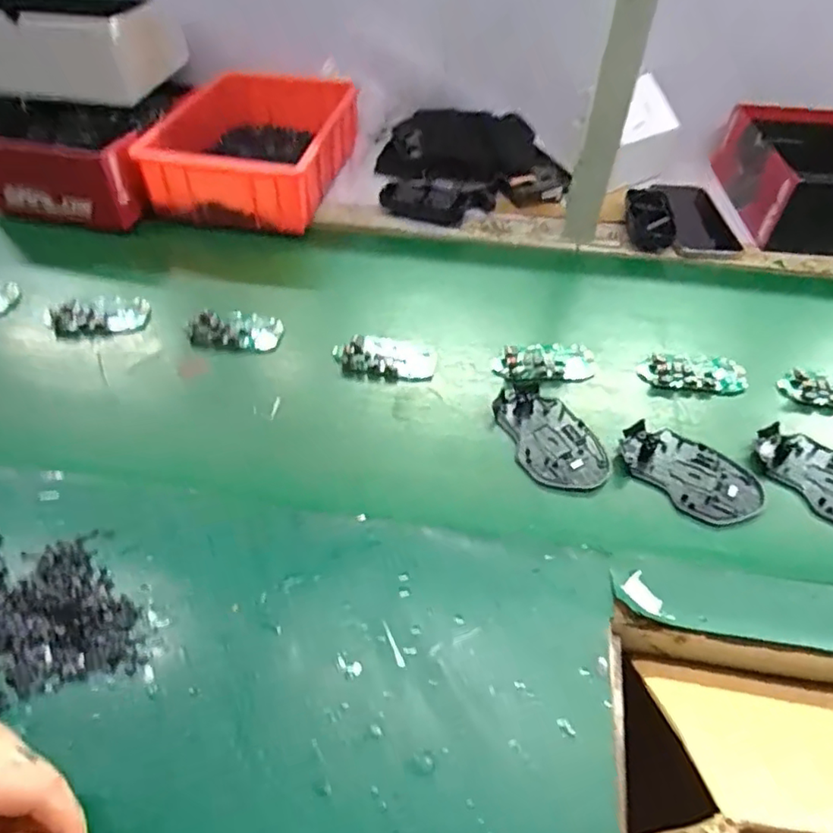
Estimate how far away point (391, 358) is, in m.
0.569
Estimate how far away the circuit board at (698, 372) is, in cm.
57.4
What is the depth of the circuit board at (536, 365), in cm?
57.7
